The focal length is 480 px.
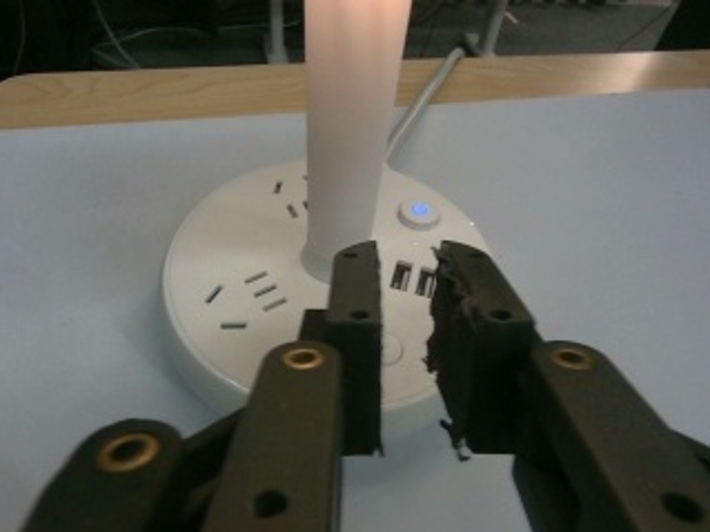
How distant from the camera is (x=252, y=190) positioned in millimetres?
188

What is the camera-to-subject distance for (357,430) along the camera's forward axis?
7.8 cm

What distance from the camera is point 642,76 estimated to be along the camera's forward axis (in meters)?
0.388

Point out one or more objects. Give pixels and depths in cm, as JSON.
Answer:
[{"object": "stem", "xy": [355, 123], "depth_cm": 11.7}, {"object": "small blue-lit button", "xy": [419, 210], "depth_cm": 18.5}]

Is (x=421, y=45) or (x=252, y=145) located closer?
(x=252, y=145)

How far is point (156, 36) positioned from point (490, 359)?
6.088 feet

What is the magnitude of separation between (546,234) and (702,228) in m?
0.088

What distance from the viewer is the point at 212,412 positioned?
160 mm

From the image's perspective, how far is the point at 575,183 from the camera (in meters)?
0.260

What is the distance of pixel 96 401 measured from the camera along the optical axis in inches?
6.31

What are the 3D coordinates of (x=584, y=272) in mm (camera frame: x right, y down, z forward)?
(104, 3, 217)

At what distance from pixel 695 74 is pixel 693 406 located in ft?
1.149

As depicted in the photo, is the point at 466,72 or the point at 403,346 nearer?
the point at 403,346

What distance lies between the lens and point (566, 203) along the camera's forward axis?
248mm

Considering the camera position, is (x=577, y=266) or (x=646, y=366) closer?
(x=646, y=366)

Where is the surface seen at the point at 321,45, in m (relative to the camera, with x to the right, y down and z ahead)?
(-0.007, -0.048, 0.106)

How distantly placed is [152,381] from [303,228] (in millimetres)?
75

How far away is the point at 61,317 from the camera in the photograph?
0.181m
